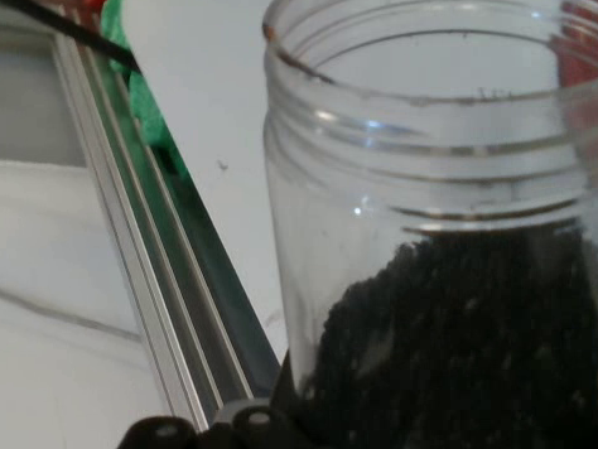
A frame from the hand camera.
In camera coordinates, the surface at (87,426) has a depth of 0.62m.
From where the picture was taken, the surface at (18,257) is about 0.73m away.
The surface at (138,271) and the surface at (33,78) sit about 0.39m from each other.
